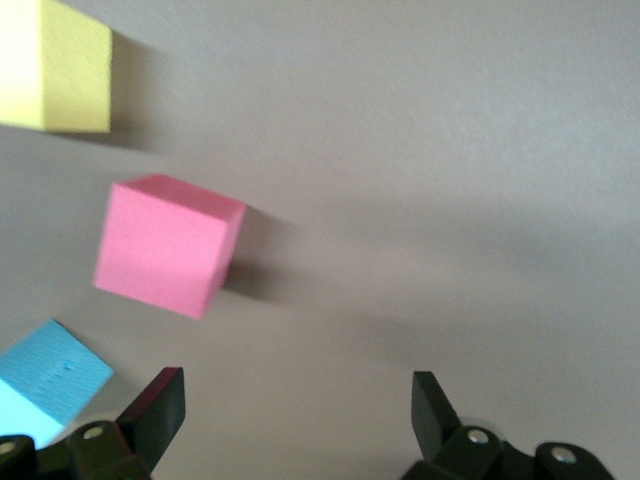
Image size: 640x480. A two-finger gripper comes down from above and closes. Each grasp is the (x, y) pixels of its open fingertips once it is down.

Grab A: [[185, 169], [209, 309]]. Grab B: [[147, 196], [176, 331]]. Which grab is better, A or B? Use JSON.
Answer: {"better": "A", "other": "finger_hits_object"}

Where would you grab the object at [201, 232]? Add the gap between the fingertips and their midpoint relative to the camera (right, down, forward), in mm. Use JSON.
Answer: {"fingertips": [[124, 176], [242, 269]], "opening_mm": 86, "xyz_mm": [-82, -12, 230]}

